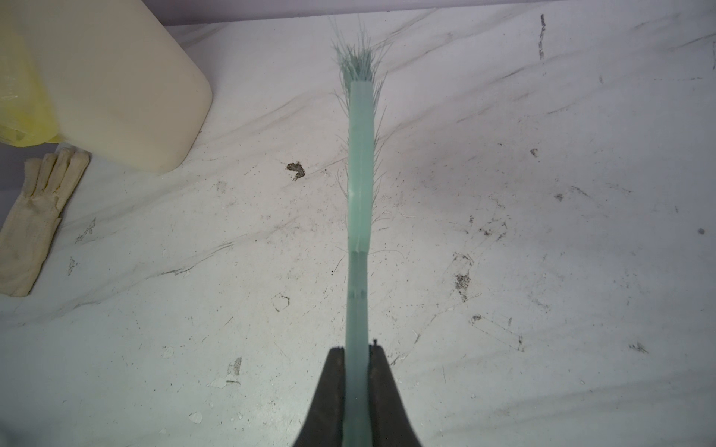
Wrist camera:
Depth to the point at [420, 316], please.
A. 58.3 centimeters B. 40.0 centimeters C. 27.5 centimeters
C

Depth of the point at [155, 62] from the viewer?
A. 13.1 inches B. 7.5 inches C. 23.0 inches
A

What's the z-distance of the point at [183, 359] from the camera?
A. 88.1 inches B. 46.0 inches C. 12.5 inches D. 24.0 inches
C

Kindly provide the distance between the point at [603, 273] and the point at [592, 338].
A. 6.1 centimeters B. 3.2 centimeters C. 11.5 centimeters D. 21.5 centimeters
A

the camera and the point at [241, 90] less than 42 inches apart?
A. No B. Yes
B

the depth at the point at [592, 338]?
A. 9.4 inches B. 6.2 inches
A

